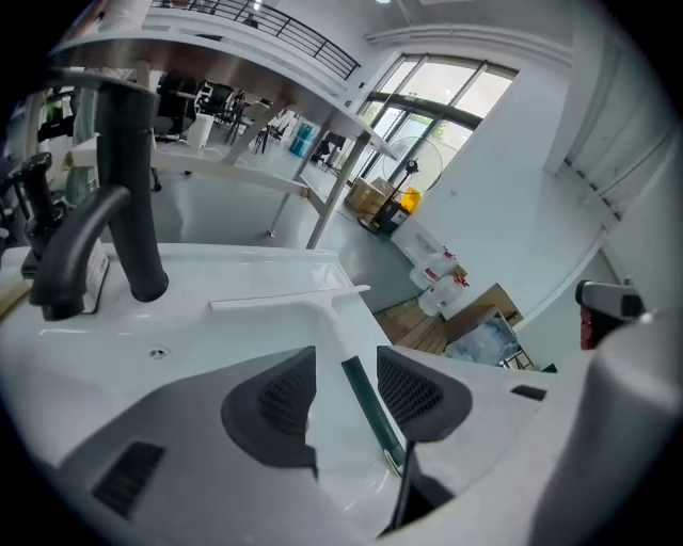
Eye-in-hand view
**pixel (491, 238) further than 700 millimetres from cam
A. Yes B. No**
A

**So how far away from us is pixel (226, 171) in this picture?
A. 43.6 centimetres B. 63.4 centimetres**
A

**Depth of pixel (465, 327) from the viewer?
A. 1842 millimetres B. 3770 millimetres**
A

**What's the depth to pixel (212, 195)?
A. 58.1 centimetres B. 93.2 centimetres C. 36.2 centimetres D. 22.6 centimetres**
B

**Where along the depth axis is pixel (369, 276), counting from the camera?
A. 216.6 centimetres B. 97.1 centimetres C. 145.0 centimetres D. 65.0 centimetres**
C

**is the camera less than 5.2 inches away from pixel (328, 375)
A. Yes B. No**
B

